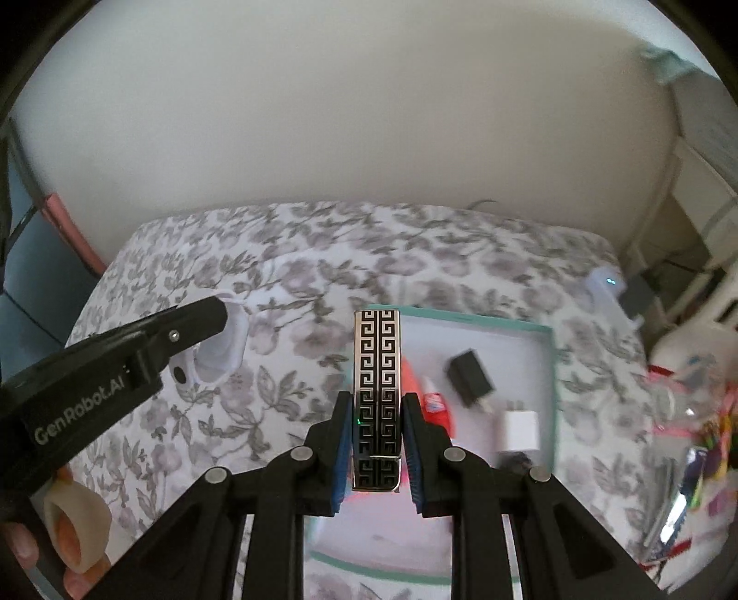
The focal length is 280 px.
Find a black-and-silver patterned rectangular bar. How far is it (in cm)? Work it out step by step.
Location: (377, 442)
Opposite edges: (354, 400), (400, 400)
Apparent span = 400 - 354 = 46 px
Physical span ~ 1.8 cm
Distance = focal length * physical span / apparent span = 280 * 1.8 / 46 = 11.0 cm
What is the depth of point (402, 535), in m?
0.229
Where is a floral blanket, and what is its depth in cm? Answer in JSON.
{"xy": [303, 265], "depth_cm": 43.0}
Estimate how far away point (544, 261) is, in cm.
39.0
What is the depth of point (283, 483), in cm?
6.2
